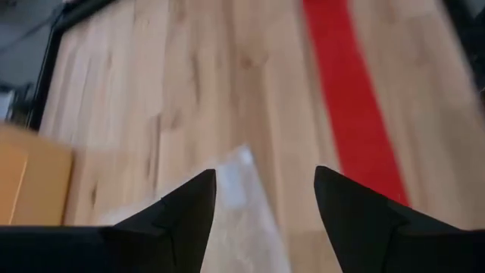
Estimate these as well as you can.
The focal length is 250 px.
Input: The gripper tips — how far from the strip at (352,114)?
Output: Measured at the fingertips, my distance to the strip at (352,114) is 18.0 centimeters.
